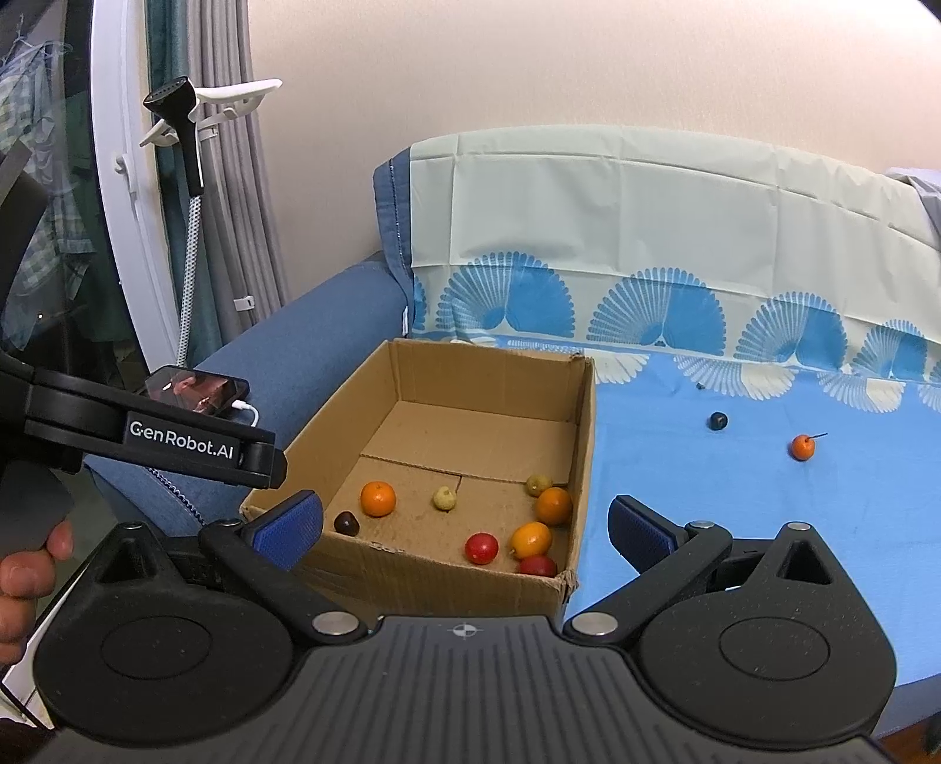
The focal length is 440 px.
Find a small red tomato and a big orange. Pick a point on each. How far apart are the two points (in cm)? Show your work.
Small red tomato: at (481, 548), depth ≈ 38.8 cm
Big orange: at (377, 497), depth ≈ 44.3 cm
Offset in the image plane ≈ 11.2 cm
Depth offset = 44.3 - 38.8 = 5.5 cm
Distance = √(offset in the image plane² + depth offset²) = √(11.2² + 5.5²) = 12.5 cm
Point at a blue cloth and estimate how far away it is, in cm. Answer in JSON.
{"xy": [295, 359], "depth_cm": 54.4}
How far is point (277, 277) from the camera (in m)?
1.108
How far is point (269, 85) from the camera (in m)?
0.600
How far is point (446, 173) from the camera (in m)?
0.750
